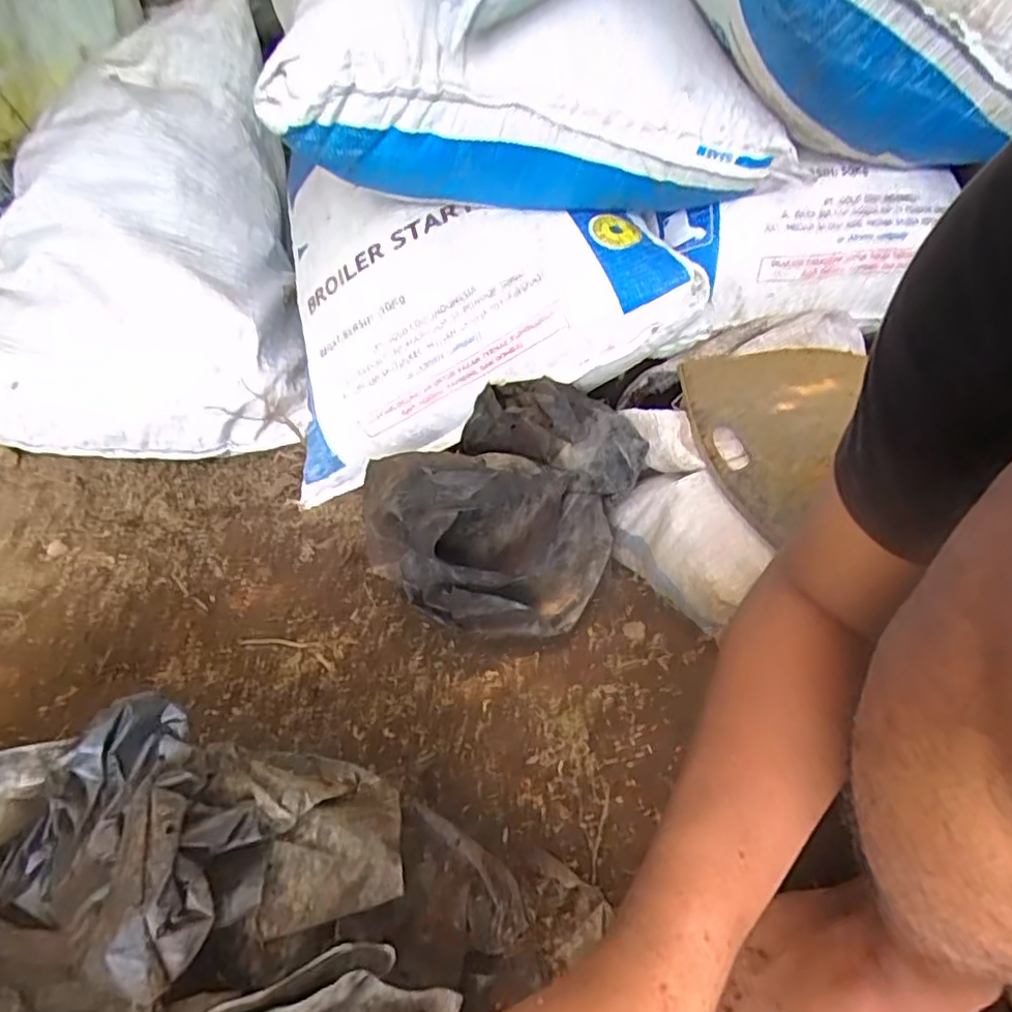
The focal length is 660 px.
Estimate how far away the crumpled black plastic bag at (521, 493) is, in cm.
71.4
